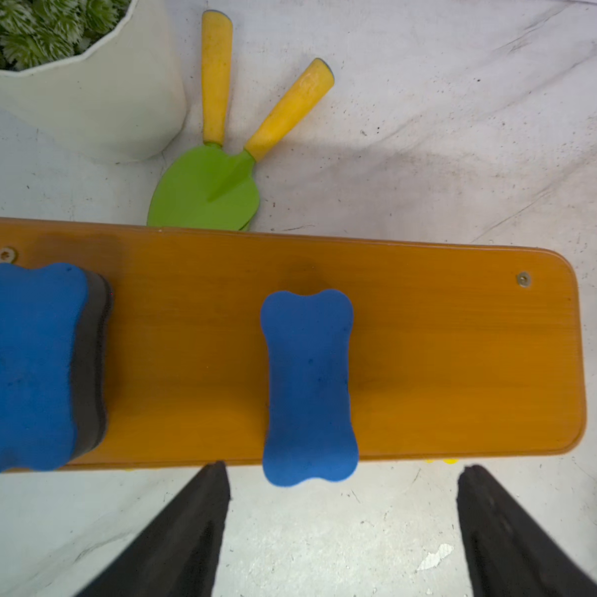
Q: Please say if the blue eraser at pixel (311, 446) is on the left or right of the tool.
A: Left.
